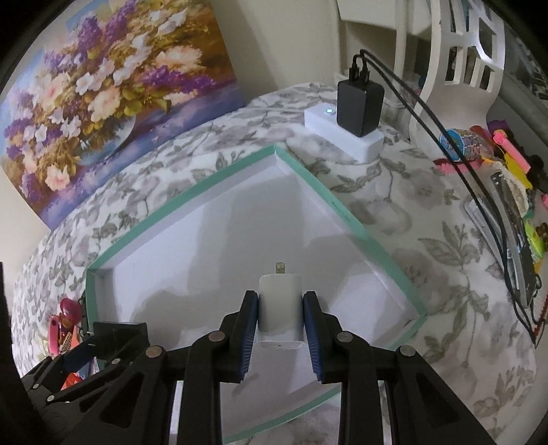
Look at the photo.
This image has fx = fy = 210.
In terms of distance from the camera, does the white charger plug at pixel (280,308) exceed the white power strip at pixel (346,135)? Answer: No.
Tell me: the black adapter at pixel (360,106) or the spot at (286,131), which is nearer the camera? Answer: The black adapter at pixel (360,106).
Tell me whether the spot at (147,96) is closer to the camera than the spot at (266,292). Answer: No.
How much distance separates the camera from the spot at (441,318)? Answer: 14.0 centimetres.
